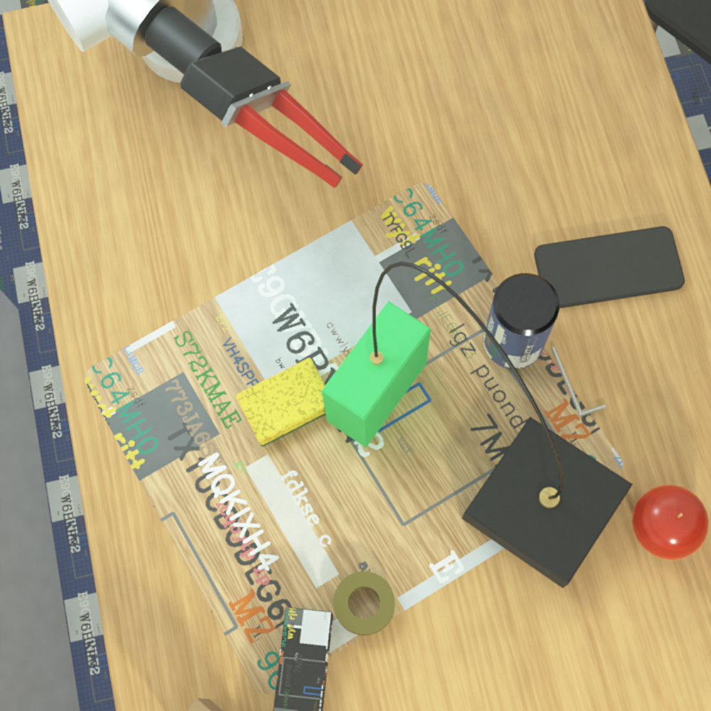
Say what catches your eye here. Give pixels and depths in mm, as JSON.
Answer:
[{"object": "hex key", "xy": [571, 389], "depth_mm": 1214}, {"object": "can", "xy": [521, 319], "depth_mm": 1114}]

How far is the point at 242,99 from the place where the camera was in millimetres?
1030

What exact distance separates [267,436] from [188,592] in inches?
7.02

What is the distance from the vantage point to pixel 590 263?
1.253 m

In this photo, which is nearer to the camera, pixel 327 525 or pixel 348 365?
pixel 348 365

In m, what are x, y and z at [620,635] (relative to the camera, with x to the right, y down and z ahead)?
(0.266, 0.282, 1.140)

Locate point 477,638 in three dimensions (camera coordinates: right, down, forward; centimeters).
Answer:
(12.3, 28.4, 114.2)

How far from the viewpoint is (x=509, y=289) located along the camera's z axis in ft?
3.688

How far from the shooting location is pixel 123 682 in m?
1.137

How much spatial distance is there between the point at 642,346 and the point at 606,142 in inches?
9.76

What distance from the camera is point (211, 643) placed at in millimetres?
1147

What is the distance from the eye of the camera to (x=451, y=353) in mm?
1233

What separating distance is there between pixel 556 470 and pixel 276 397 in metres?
0.298

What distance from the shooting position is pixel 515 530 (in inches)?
44.64

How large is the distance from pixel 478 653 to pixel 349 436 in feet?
0.845

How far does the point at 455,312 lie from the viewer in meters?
1.247

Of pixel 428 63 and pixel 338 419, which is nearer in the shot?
pixel 338 419

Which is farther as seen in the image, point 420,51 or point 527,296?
point 420,51
